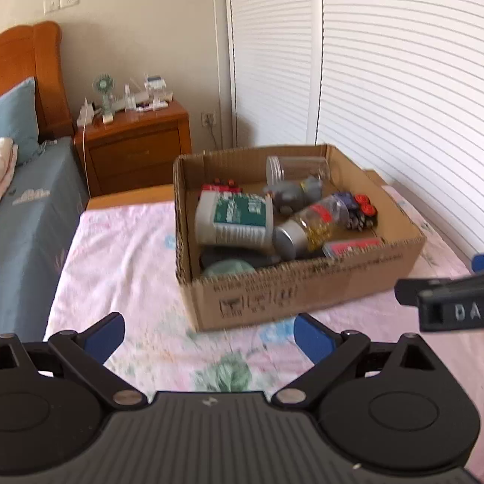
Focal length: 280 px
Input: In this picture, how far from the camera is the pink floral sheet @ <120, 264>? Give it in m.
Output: 0.338 m.
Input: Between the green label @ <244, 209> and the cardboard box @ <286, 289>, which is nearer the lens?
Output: The cardboard box.
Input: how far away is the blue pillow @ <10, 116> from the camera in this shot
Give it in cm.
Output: 79.8 cm.
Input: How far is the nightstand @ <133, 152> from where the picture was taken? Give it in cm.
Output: 105.4 cm.
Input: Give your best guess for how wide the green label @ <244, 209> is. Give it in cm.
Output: 5.4 cm.
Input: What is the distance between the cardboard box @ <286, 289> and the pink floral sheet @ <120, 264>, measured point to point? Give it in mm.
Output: 209 mm.
